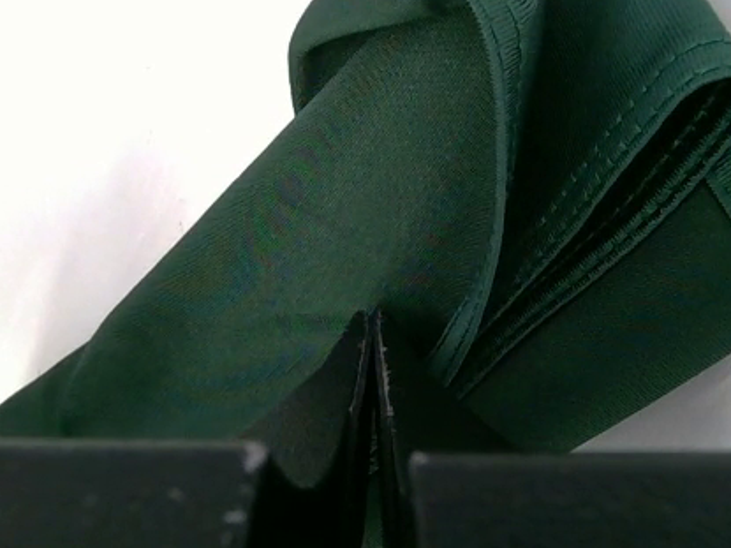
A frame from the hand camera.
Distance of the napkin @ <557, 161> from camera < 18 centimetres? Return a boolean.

True

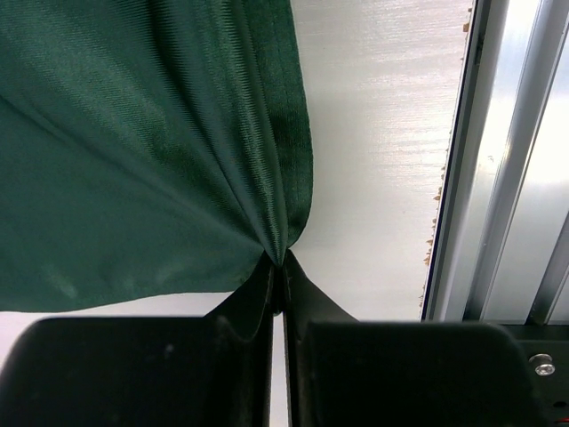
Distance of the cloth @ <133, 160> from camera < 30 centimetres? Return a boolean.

True

